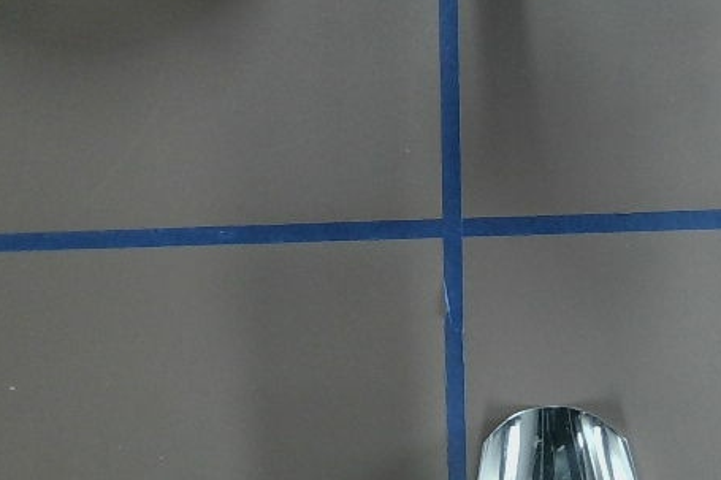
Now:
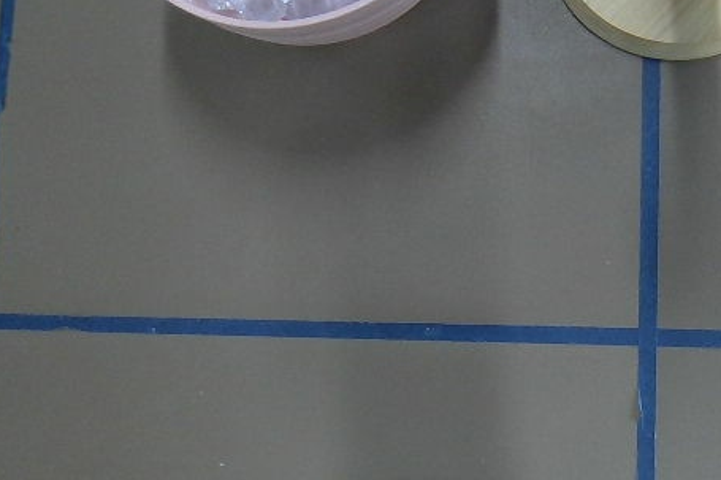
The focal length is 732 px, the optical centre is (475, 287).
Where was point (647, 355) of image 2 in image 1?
[452, 247]
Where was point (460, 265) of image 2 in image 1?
[252, 161]
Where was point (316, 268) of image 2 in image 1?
[99, 173]
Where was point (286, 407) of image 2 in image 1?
[75, 324]
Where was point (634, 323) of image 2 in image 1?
[438, 214]
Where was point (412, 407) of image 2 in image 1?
[209, 316]
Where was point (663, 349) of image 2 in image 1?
[468, 239]
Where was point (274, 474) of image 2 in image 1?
[67, 395]
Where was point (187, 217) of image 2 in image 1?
out of view
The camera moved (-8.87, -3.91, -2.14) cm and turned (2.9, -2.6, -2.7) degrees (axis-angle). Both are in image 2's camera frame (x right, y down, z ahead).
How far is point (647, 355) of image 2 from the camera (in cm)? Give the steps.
In image 1: (452, 247)
Lens distortion: small
With the camera's turn undone = (452, 247) rotated by (-2.9, 2.6, 2.7) degrees = (486, 284)
Shift in x = 486 - 647 = -161 px
Pixels from centre = 486 - 475 = 11 px
Depth = (focal length · move right - pixels from centre · move ahead) / shift = (732 · (-8.87) - 11 · (-2.14)) / (-161) = (-6492.84 - (-23.54)) / (-161) = -6469.3 / (-161) = 40.2 cm
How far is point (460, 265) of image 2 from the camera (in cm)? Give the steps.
In image 1: (252, 161)
Lens distortion: small
With the camera's turn undone = (252, 161) rotated by (-2.9, 2.6, 2.7) degrees = (295, 191)
Shift in x = 295 - 460 = -165 px
Pixels from centre = 295 - 475 = -180 px
Depth = (focal length · move right - pixels from centre · move ahead) / shift = (732 · (-8.87) - (-180) · (-2.14)) / (-165) = (-6492.84 - 385.2) / (-165) = -6878.04 / (-165) = 41.7 cm
